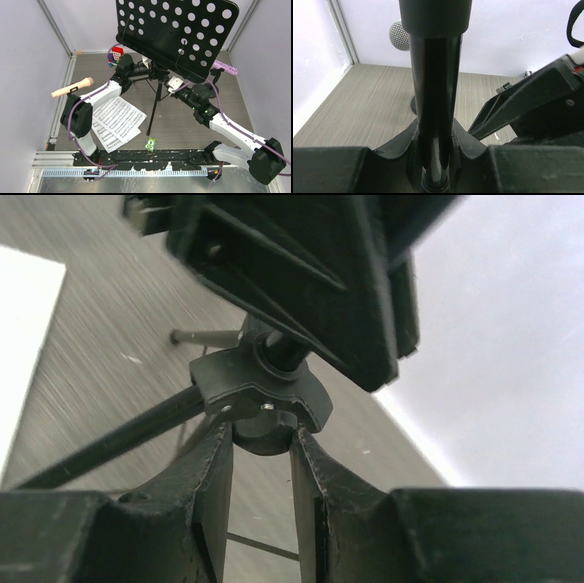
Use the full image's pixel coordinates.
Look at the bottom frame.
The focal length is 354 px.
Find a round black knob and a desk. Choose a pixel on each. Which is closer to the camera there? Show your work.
Round black knob: at (266, 433), depth ≈ 13.7 cm
Desk: at (294, 266), depth ≈ 10.9 cm
Depths: 10.9 < 13.7
Closer: desk
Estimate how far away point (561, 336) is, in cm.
43.6
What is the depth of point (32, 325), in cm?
37.0
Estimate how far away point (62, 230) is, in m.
0.46
